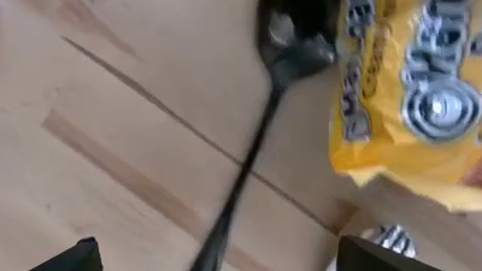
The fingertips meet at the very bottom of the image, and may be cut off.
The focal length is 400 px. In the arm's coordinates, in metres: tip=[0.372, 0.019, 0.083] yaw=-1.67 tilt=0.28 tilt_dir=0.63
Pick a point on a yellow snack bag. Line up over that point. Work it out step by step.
Yellow snack bag: pixel (459, 88)
Going straight down, the gripper lands at: (246, 202)
Offset right in the picture ≈ 0.069 m
Offset up in the picture ≈ 0.048 m
Picture right, in the arm's axes = (cos(yaw), sin(yaw)) = (cos(-1.67), sin(-1.67)) = (-0.099, -0.995)
Picture up, in the arm's axes = (-sin(yaw), cos(yaw)) = (0.995, -0.099)
Move = offset right × picture right + offset up × picture up = 0.069 × (-0.099, -0.995) + 0.048 × (0.995, -0.099) = (0.041, -0.073) m
Target = tip + move = (0.372, 0.019) + (0.041, -0.073) = (0.413, -0.054) m
Length of the move = √(0.041² + (-0.073)²) = 0.084 m
Lined up before the move (within 0.02 m)? 0.084 ≥ 0.02, so no
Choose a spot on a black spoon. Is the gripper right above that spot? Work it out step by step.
Black spoon: pixel (245, 172)
Going straight down, the gripper lands at: (246, 202)
Offset right in the picture ≈ 0.000 m
Offset up in the picture ≈ 0.015 m
Picture right, in the arm's axes = (cos(yaw), sin(yaw)) = (cos(-1.67), sin(-1.67)) = (-0.099, -0.995)
Picture up, in the arm's axes = (-sin(yaw), cos(yaw)) = (0.995, -0.099)
Move = offset right × picture right + offset up × picture up = 0.000 × (-0.099, -0.995) + 0.015 × (0.995, -0.099) = (0.015, -0.001) m
Target = tip + move = (0.372, 0.019) + (0.015, -0.001) = (0.387, 0.018) m
Length of the move = √(0.015² + (-0.001)²) = 0.015 m
Lined up (within 0.02 m)? 0.015 < 0.02, so yes
